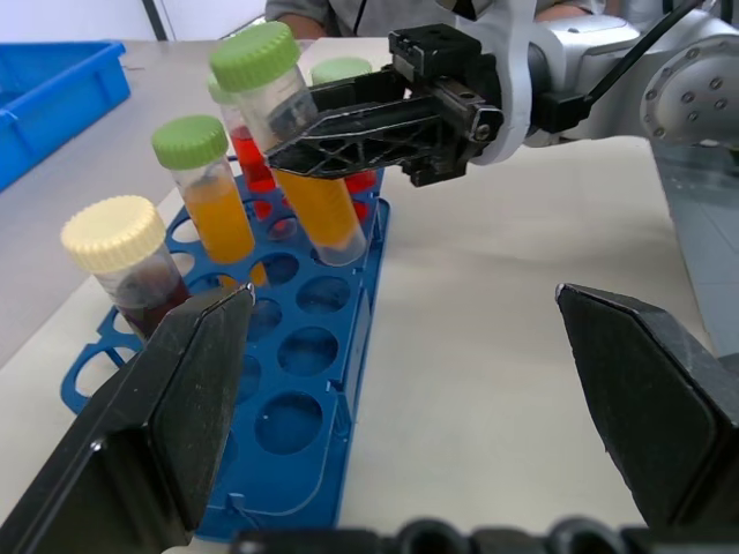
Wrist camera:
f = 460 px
The real-world distance between the surface at <460, 317> and the green cap at <255, 58> is approximately 17.4 cm.
The distance between the lens and the surface at <382, 367> is 25.0 cm.
The picture puts the green cap at <255, 58> at a depth of 16.6 cm.
The depth of the surface at <203, 268> is 24.9 cm.
